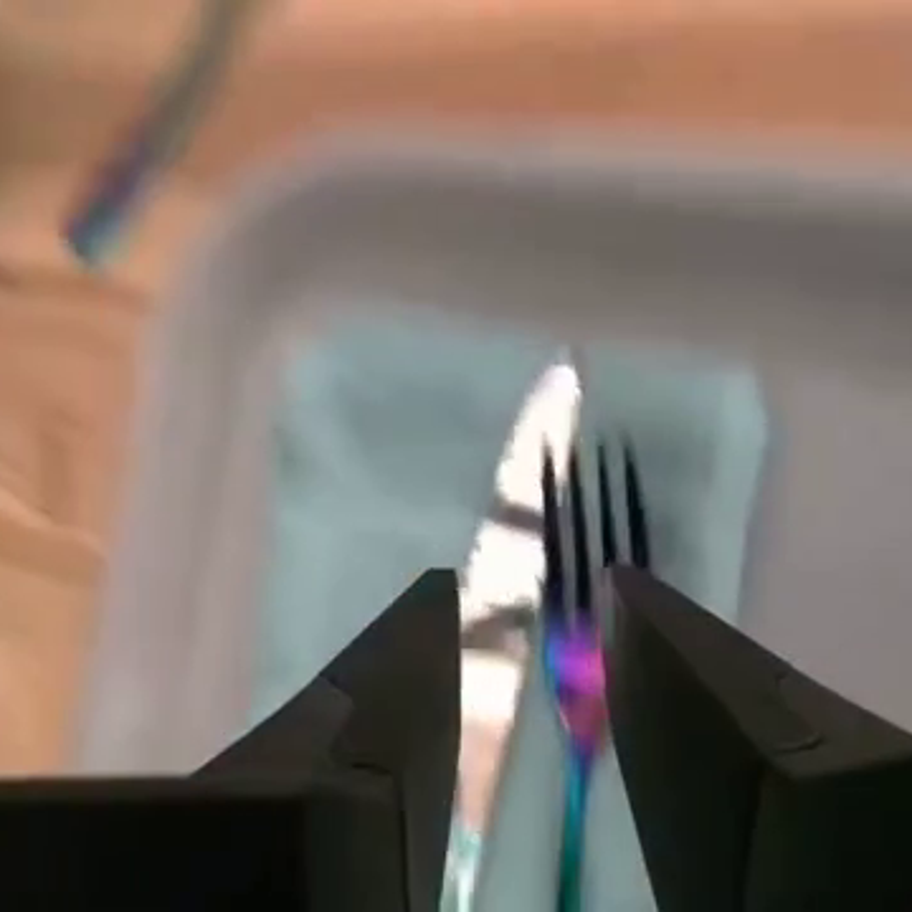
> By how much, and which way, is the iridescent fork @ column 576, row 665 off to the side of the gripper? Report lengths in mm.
right: 18
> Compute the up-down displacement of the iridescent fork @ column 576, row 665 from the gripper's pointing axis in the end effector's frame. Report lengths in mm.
down: 53
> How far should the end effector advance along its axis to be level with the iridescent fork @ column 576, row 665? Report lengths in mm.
61
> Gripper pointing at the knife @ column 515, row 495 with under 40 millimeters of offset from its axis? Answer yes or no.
Yes.
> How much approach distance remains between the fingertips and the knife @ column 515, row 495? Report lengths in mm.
81
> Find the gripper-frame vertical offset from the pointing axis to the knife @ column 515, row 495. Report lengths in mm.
down: 20
